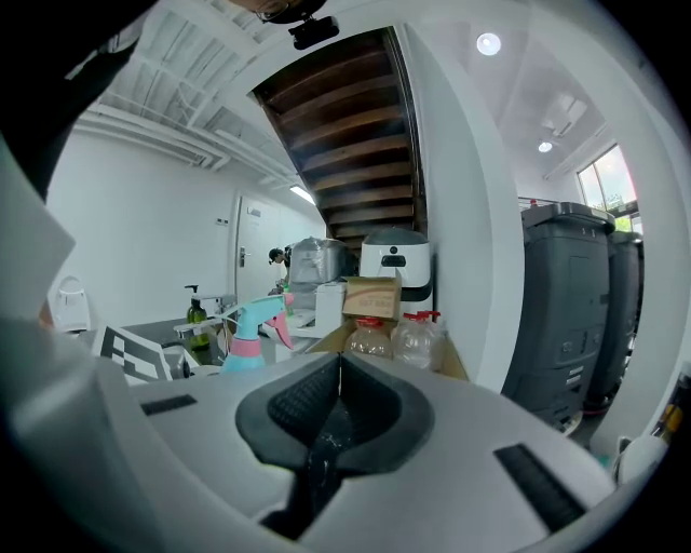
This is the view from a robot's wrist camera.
1. Give the pixel coordinates of the spray bottle.
(x=246, y=334)
